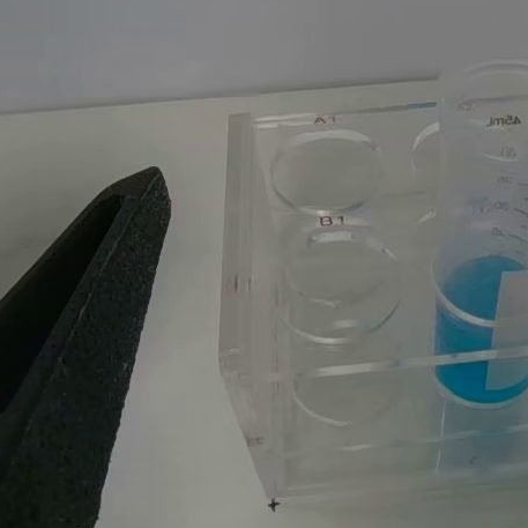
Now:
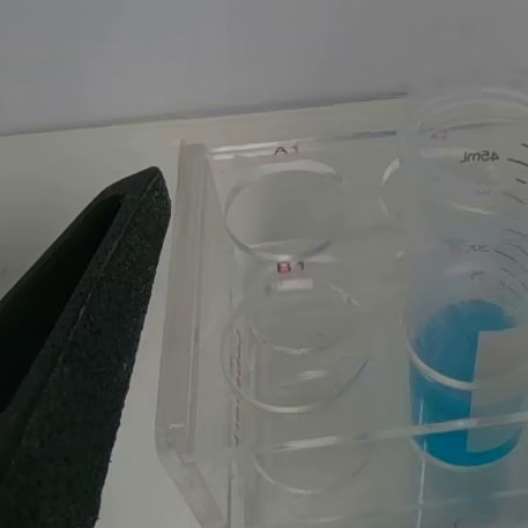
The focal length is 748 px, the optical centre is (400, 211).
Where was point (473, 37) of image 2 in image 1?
[491, 22]
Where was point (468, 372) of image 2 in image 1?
[490, 311]
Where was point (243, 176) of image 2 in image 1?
[285, 142]
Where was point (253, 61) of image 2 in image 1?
[286, 42]
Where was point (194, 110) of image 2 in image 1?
[229, 87]
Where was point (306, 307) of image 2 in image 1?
[346, 257]
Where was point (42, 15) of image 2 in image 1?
out of view
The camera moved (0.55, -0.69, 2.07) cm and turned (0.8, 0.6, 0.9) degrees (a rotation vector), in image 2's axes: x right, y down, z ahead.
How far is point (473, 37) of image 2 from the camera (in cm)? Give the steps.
Match in image 1: (491, 22)
Lens distortion: small
Without the rotation = (491, 22) rotated by (-0.8, -0.6, -0.9) degrees = (480, 32)
Shift in x = 480 − 473 = 7 px, too small to triangulate
Estimated depth ≈ 29.9 cm
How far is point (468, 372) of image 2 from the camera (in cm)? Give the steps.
Match in image 1: (490, 311)
Lens distortion: small
Without the rotation = (490, 311) rotated by (-0.8, -0.6, -0.9) degrees = (484, 320)
Shift in y = 320 − 372 = -52 px
Pixels from centre = 320 − 211 = 109 px
Depth = (focal length × move down − pixels from centre × move ahead) ÷ shift = (748 × (-0.69) − 109 × 2.07) ÷ (-52) = (-516.12 − 225.63) ÷ (-52) = -741.75 ÷ (-52) = 14.3 cm
